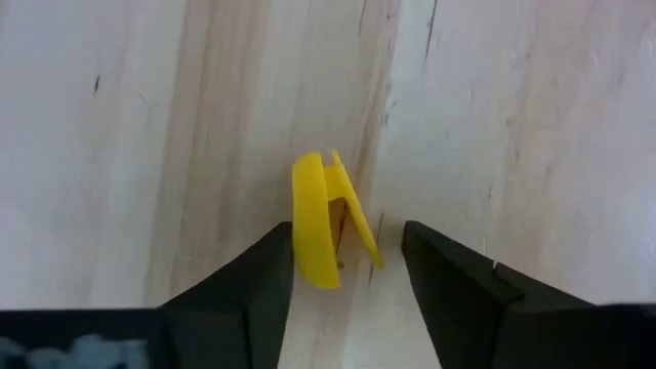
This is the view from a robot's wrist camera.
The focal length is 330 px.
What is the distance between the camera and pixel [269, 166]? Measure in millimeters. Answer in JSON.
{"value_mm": 110}
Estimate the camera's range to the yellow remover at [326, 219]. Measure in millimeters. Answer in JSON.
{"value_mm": 93}
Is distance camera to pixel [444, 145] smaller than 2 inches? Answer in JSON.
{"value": false}
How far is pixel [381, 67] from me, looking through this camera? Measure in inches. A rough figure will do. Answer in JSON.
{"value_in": 4}
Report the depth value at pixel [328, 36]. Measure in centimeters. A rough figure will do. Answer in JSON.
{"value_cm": 11}
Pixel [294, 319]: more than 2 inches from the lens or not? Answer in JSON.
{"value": true}
